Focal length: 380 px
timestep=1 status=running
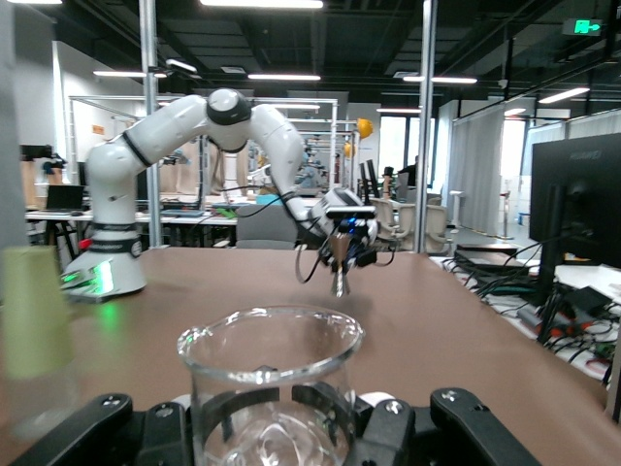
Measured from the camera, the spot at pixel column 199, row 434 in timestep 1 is 101 mm away.
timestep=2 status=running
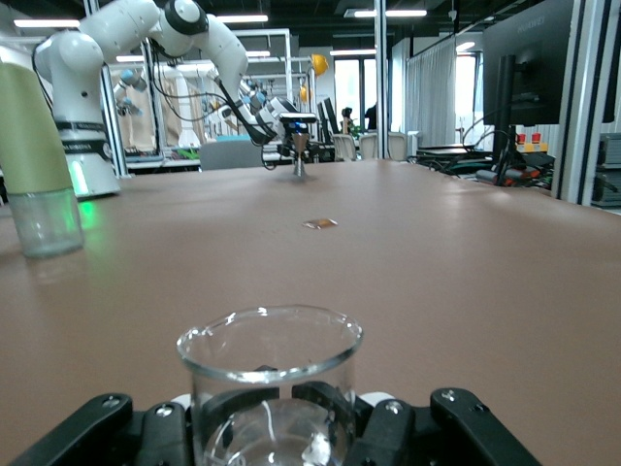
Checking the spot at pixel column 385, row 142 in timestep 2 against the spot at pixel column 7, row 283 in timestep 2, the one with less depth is the spot at pixel column 7, row 283 in timestep 2.
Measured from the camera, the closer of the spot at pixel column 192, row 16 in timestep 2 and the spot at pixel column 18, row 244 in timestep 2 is the spot at pixel column 18, row 244 in timestep 2.
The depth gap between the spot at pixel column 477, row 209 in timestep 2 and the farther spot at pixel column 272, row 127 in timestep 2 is 544 mm.
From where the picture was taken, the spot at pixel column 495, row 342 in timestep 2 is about 247 mm away.
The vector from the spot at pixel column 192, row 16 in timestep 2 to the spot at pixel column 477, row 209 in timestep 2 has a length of 929 mm.
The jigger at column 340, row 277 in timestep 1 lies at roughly 924 mm from the camera.
